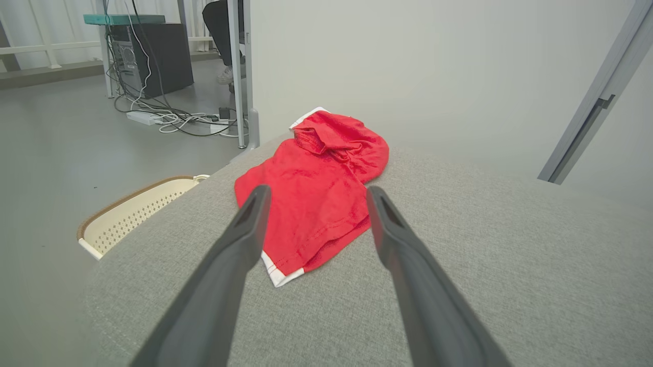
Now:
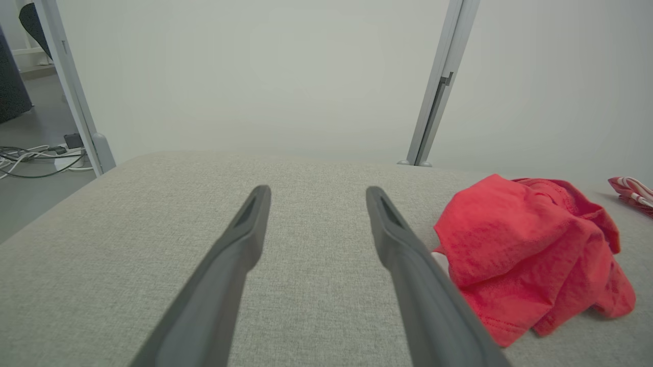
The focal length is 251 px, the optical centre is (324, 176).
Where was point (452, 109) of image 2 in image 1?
[605, 135]
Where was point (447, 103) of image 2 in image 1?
[600, 128]
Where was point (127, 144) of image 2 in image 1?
[272, 121]
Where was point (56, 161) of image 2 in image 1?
[211, 126]
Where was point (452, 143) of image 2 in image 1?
[596, 173]
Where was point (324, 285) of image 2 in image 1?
[481, 253]
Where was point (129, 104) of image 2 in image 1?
[283, 89]
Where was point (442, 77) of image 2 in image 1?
[599, 99]
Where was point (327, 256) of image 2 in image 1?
[481, 233]
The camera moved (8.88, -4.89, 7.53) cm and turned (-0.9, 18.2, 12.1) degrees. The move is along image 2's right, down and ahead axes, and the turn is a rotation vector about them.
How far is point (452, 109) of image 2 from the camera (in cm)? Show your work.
In image 1: (605, 135)
Lens distortion: too large to triangulate
Estimated depth ~ 68.1 cm
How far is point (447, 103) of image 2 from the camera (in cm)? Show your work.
In image 1: (600, 128)
Lens distortion: too large to triangulate
Estimated depth ~ 67.3 cm
